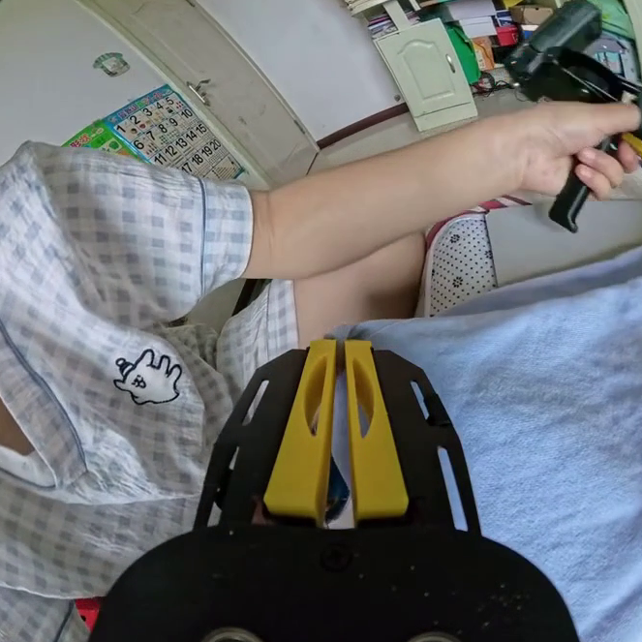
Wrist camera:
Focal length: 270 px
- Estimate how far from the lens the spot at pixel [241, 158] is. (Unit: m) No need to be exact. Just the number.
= 1.5
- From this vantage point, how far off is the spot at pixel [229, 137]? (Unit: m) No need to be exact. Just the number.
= 1.4
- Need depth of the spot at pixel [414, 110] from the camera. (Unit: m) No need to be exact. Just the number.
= 1.5
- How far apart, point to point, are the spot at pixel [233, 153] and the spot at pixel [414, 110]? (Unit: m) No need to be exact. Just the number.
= 1.2
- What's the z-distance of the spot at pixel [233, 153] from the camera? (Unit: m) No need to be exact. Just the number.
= 1.5
